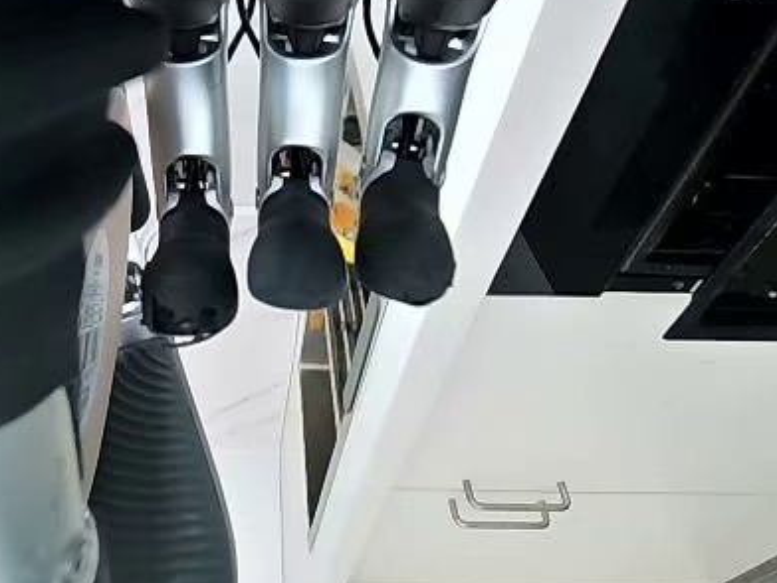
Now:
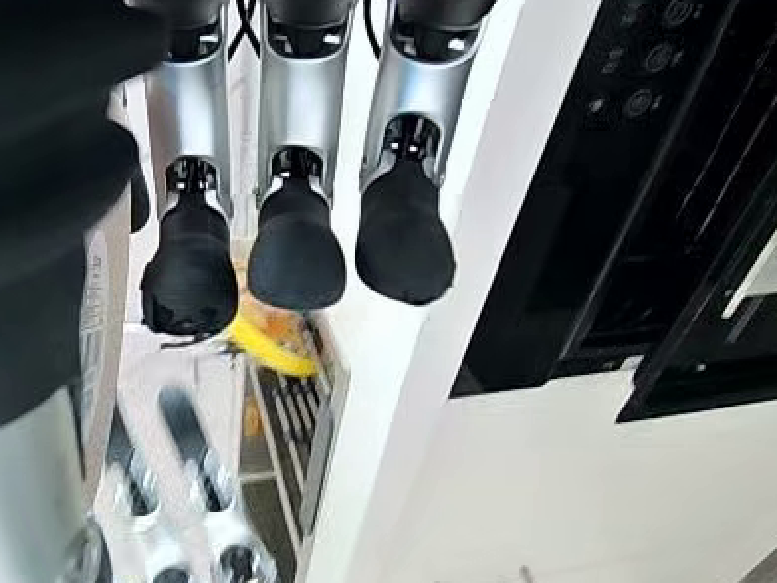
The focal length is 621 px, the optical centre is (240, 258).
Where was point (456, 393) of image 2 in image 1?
[497, 291]
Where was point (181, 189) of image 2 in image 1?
on the gripper
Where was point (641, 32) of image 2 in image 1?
out of view
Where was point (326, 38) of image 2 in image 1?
on the gripper
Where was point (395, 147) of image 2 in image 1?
on the gripper
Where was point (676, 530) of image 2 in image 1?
[734, 475]
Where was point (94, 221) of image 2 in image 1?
on the gripper
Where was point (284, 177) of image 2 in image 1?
on the gripper
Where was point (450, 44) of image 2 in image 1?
on the gripper
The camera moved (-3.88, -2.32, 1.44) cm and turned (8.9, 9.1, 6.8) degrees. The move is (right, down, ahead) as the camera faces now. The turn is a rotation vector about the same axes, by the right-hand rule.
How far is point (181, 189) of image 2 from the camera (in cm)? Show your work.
Same point in image 1: it moves with the camera, so can't triangulate
Estimated depth ~ 13.9 cm
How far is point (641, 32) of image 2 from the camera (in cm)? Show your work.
Same point in image 1: out of view, so can't triangulate
Estimated depth ~ 31.9 cm
